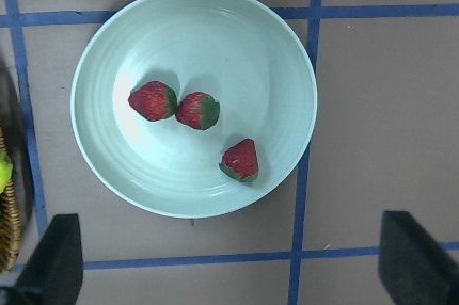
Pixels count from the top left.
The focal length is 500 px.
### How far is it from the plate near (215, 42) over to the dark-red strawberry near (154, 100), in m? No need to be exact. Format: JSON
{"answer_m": 0.07}

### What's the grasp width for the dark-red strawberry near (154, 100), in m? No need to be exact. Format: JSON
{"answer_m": 0.03}

